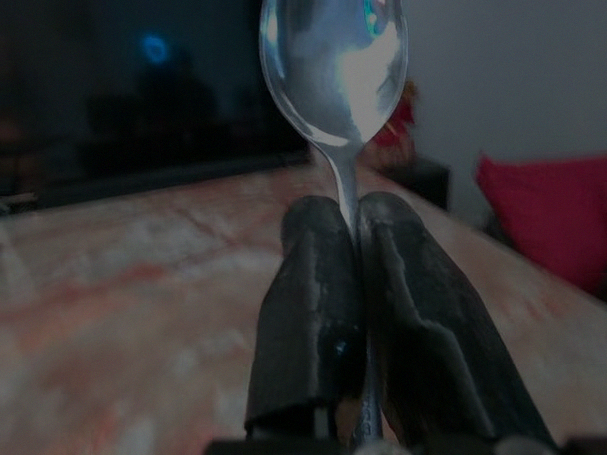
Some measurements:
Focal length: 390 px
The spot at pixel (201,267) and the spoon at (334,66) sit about 398 mm from each other.
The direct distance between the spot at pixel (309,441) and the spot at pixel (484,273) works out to 392 mm.
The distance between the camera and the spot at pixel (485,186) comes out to 888 mm.
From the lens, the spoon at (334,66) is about 107 mm away.
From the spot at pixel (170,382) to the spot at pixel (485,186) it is 821 mm.
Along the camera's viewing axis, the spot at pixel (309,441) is 61 mm out.
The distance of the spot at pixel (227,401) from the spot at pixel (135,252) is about 319 mm.
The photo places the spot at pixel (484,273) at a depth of 402 mm.
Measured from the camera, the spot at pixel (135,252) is 528 mm away.
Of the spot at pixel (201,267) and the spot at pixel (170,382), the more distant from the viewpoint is the spot at pixel (201,267).
